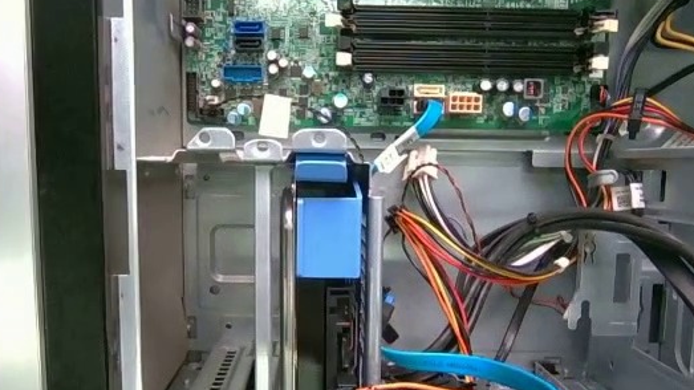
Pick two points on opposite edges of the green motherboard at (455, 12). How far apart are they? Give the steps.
Physical span ≈ 23.7 cm
Endpoints: (183, 12), (605, 12)
Span in the image = 605 - 183 = 422 px
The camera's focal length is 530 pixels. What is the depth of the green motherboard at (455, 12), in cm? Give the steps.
Distance from the camera = focal length · physical span / span in the image = 530 · 23.7 / 422 = 29.8 cm
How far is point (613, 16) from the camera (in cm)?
28.7
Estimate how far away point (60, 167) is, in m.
0.15
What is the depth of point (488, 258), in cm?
27.5
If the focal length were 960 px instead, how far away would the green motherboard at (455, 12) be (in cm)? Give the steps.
Distance from the camera = focal length · physical span / span in the image = 960 · 23.7 / 422 = 53.9 cm
